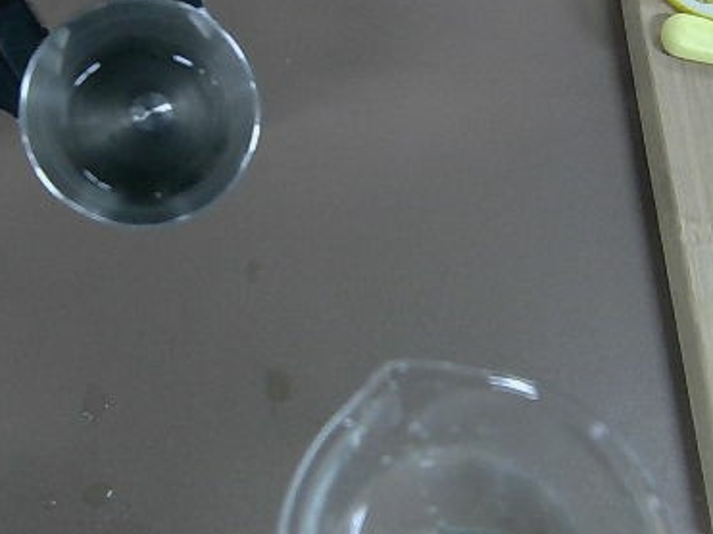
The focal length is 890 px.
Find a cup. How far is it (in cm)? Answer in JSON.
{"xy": [458, 488], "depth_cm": 35.9}
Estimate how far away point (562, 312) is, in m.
0.424
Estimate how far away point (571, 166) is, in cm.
44.1
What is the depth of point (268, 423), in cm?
38.4
